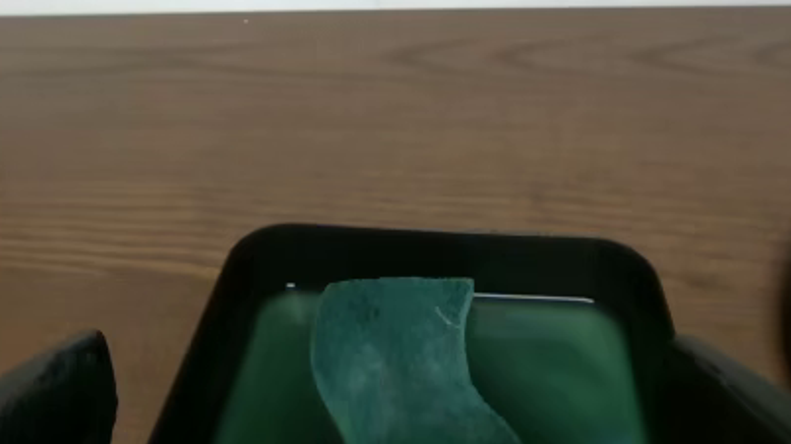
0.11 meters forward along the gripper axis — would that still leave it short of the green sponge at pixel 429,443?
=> No
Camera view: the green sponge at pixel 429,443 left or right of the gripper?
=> right
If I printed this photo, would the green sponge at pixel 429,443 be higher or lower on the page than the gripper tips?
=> Lower
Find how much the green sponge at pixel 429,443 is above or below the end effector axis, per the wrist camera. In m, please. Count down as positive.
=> 0.123
